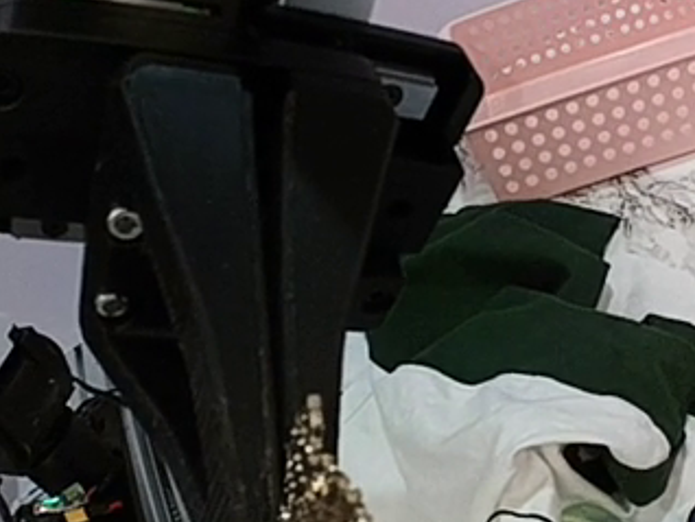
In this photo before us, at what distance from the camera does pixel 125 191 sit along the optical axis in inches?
4.50

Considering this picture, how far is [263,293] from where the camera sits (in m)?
0.10

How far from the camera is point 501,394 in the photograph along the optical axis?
1.094ft

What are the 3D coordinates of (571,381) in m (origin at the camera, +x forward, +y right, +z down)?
(0.328, 0.102, 0.055)

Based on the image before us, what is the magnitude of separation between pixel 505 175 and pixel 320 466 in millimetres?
454

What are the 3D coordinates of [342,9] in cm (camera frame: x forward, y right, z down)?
(14.2, -0.1, -5.0)

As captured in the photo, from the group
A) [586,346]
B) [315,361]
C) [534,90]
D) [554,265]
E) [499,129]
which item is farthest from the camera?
[534,90]

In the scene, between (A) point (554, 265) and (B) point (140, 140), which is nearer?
(B) point (140, 140)

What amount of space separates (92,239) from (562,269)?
34.1 cm

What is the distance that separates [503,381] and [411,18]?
18.58 inches

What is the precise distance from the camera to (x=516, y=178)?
52.1cm

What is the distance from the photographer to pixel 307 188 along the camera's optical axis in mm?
113

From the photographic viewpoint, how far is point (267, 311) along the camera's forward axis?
0.339ft

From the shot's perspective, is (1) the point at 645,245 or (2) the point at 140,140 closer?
(2) the point at 140,140

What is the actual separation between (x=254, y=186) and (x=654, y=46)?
62.9 centimetres

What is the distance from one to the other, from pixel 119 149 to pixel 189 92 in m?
0.01

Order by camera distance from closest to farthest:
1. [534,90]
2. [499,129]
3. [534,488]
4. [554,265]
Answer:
[534,488] < [554,265] < [499,129] < [534,90]

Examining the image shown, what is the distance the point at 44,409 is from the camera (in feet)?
1.54

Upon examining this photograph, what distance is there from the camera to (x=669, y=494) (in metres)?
0.32

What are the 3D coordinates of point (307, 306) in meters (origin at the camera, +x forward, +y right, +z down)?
(0.104, -0.006, 0.006)

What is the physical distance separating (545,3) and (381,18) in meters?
0.16

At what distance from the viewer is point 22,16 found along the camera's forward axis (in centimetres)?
10.9

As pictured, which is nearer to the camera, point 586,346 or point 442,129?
point 442,129
